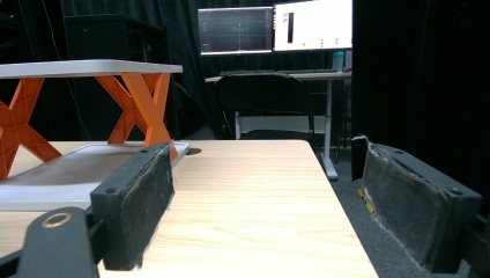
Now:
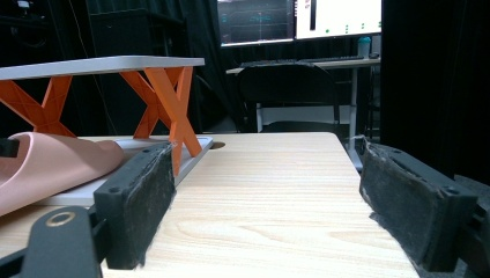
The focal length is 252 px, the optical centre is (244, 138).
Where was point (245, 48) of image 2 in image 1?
[225, 57]
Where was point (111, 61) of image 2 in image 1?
[87, 65]
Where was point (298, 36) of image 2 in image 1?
[276, 48]
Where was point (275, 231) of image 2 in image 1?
[246, 231]
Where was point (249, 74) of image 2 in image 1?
[227, 83]
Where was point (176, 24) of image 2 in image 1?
[155, 31]
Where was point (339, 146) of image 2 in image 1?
[310, 153]
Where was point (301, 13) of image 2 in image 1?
[279, 26]
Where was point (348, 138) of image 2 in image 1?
[323, 147]
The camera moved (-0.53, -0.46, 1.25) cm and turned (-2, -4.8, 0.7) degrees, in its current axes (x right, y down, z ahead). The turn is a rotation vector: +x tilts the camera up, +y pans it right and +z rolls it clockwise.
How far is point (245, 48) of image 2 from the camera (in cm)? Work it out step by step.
In image 1: (225, 57)
Lens distortion: small
Without the rotation = (225, 57) rotated by (2, 4.8, -0.7) degrees = (245, 48)
Disparity in x = 245 - 245 = 0 px, too small to triangulate
Depth ≈ 208.0 cm
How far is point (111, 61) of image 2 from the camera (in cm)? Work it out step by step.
In image 1: (87, 65)
Lens distortion: small
Without the rotation = (87, 65) rotated by (2, 4.8, -0.7) degrees = (113, 61)
Disparity in x = 113 - 111 = 2 px, too small to triangulate
Depth ≈ 25.7 cm
